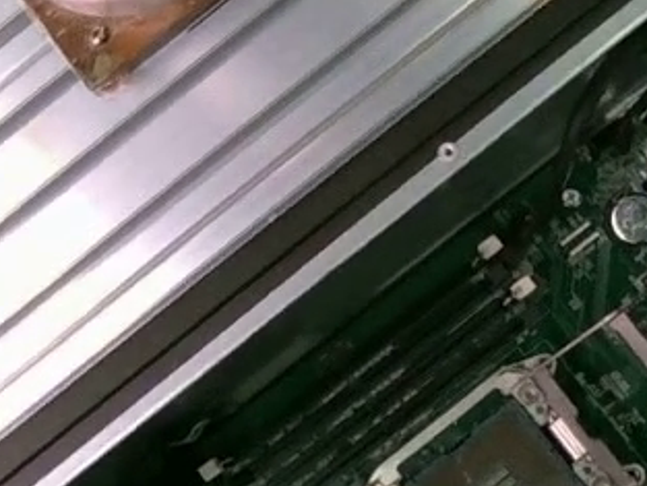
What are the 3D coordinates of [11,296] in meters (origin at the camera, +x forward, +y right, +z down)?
(0.401, -0.143, 0.025)

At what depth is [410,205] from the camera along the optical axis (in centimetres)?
19.6

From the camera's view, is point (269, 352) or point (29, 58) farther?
point (29, 58)

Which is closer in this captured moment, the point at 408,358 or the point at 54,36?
the point at 408,358

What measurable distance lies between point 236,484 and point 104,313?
10.5 centimetres

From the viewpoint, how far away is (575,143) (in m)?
0.25

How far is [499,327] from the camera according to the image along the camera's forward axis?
330 millimetres

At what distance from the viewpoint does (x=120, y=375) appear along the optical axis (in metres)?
0.20

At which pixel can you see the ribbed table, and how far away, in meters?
[21,284], 0.401 meters

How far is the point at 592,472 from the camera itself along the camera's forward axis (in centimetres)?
31.3

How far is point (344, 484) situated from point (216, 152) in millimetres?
162

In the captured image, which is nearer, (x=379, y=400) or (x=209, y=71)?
(x=379, y=400)

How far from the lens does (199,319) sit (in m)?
0.20

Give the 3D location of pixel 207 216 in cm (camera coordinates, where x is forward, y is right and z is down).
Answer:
(38.9, -5.2, -1.2)

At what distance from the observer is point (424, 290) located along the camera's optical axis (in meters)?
0.34

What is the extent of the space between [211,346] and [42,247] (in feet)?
0.74

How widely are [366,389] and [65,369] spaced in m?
0.14

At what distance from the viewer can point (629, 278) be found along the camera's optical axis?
1.059ft
